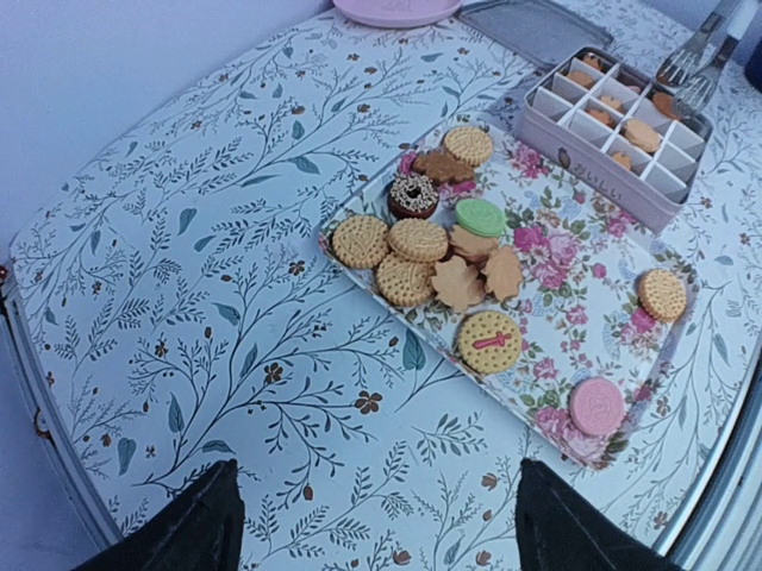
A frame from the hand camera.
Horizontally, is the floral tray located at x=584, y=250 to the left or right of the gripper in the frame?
Right

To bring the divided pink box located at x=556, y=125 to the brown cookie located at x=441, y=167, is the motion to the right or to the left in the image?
Left

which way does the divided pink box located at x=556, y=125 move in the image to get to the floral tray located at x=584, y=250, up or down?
Down

